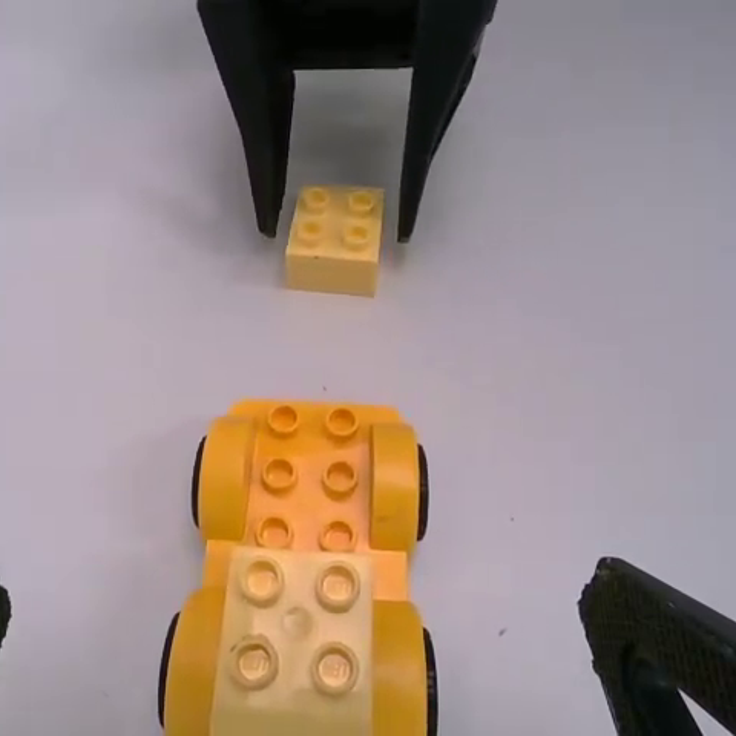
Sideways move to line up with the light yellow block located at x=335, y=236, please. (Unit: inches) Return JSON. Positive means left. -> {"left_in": -0.6}
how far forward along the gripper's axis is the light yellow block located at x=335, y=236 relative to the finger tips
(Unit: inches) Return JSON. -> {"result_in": 5.5}
